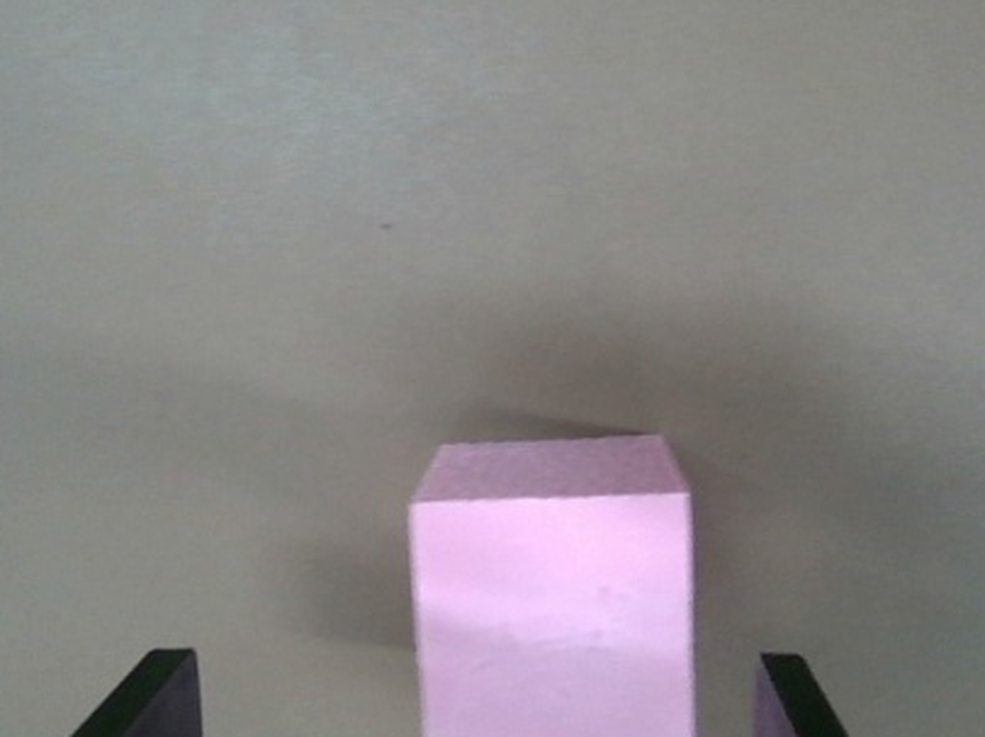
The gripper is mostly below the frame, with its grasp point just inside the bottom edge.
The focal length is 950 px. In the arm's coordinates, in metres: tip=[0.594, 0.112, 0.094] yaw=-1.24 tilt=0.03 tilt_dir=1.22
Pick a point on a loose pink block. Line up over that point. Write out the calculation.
Loose pink block: pixel (553, 606)
Where the gripper would land: (493, 623)
Offset right in the picture ≈ 0.013 m
Offset up in the picture ≈ 0.003 m
Picture right, in the arm's axes = (cos(yaw), sin(yaw)) = (cos(-1.24), sin(-1.24)) = (0.325, -0.946)
Picture up, in the arm's axes = (-sin(yaw), cos(yaw)) = (0.946, 0.325)
Move = offset right * picture right + offset up * picture up = 0.013 * (0.325, -0.946) + 0.003 * (0.946, 0.325) = (0.007, -0.011) m
Target = tip + move = (0.594, 0.112) + (0.007, -0.011) = (0.601, 0.101) m
Length of the move = sqrt(0.007^2 + (-0.011)^2) = 0.013 m
Lined up already (within 0.02 m)? 0.013 < 0.02, so yes
